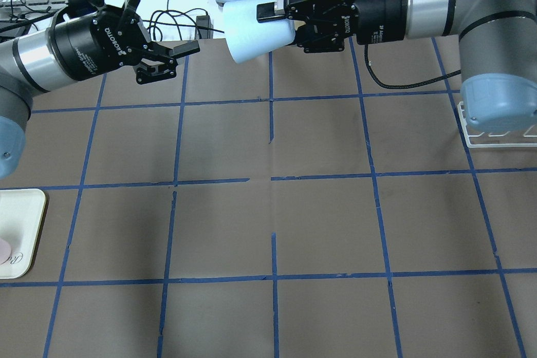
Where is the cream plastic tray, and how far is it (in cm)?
(17, 213), 87.6 cm
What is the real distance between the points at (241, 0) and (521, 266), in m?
0.77
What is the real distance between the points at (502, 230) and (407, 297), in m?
0.27
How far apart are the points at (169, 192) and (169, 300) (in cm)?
25.7
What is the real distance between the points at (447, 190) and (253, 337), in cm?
55.6
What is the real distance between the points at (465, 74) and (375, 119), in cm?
54.6
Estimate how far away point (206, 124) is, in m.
0.96
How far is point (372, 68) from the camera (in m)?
0.99
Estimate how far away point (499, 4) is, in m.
0.38
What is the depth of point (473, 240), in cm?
79.8
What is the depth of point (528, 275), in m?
0.76
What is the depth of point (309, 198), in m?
0.86
